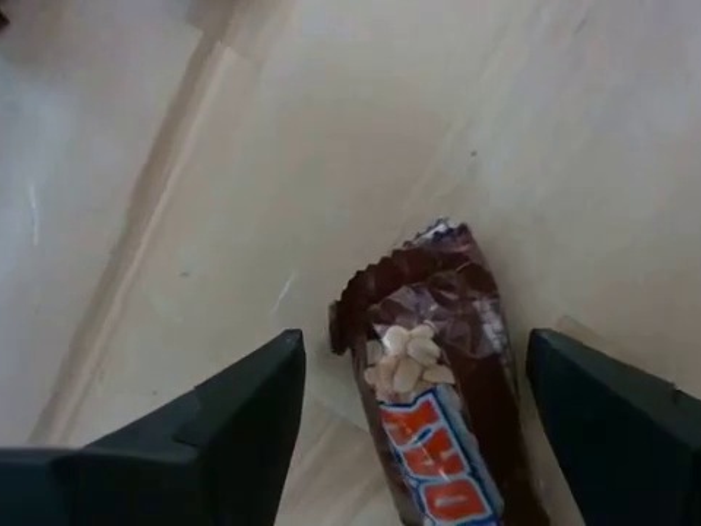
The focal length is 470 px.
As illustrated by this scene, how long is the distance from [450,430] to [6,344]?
4.54 inches

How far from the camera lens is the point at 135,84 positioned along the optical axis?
4.52 inches

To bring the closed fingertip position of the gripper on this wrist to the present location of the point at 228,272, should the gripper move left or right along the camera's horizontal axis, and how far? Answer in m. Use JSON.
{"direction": "left", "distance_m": 0.045}

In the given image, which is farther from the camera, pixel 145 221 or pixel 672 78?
pixel 145 221

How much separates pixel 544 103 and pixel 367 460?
0.305ft

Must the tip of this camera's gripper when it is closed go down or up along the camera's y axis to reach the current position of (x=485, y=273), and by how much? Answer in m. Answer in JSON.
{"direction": "up", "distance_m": 0.018}

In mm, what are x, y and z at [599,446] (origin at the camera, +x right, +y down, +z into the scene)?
(42, 31, 76)

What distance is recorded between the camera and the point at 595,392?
7.7 centimetres

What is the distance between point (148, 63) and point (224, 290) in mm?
56

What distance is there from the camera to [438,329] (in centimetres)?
9.5

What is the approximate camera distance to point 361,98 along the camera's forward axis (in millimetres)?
107

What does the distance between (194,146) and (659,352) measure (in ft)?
0.385

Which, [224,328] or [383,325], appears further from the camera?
[224,328]

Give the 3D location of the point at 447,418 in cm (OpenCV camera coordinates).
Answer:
(1.9, 3.1, 9.2)

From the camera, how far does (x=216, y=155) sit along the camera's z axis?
114 millimetres

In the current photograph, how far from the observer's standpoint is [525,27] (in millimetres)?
100

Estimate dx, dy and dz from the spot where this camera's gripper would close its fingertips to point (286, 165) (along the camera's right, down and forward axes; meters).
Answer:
(-0.031, -0.043, 0.003)

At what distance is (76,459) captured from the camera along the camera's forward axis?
0.038m

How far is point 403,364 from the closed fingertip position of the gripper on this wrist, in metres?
0.015

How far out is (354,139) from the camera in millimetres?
108

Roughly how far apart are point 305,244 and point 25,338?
7.9 cm

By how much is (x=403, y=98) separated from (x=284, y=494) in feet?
0.329

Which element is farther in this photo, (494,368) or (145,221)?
(145,221)

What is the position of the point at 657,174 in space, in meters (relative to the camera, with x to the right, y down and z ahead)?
(0.067, -0.019, 0.099)

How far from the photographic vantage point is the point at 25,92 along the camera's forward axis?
11.9cm
